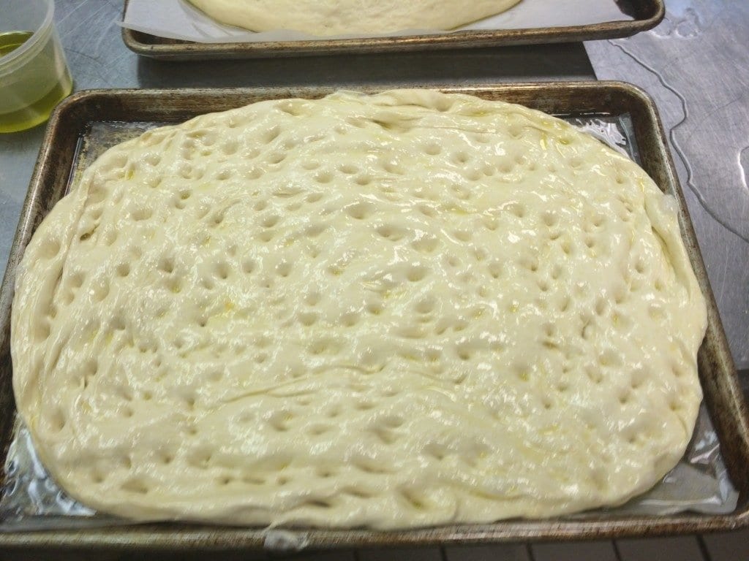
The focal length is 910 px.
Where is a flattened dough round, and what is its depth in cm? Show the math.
Position in the image: (358, 321)
Opposite edges: (12, 326), (704, 310)
Size in pixels = sqrt((704 - 12)^2 + (326 - 310)^2) = 692 px
Actual size ≈ 43.0 cm
Distance = focal length * actual size / size in pixels = 910 * 43.0 / 692 = 56.5 cm
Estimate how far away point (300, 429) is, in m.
0.53
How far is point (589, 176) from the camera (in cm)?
62.5
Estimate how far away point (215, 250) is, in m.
0.58
